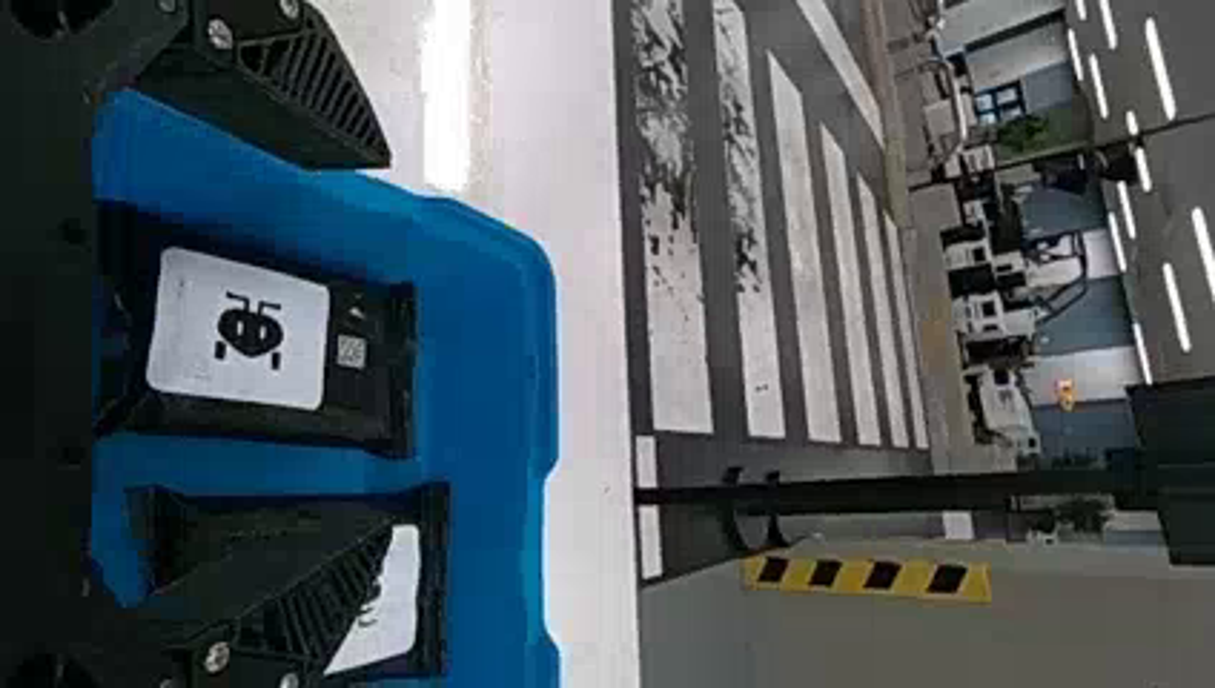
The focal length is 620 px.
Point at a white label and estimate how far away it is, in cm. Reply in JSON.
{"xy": [242, 316], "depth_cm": 24.1}
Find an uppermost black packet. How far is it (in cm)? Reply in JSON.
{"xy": [359, 417], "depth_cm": 28.0}
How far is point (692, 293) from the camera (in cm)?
232.5
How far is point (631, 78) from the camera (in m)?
2.197
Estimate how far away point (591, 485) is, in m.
0.456
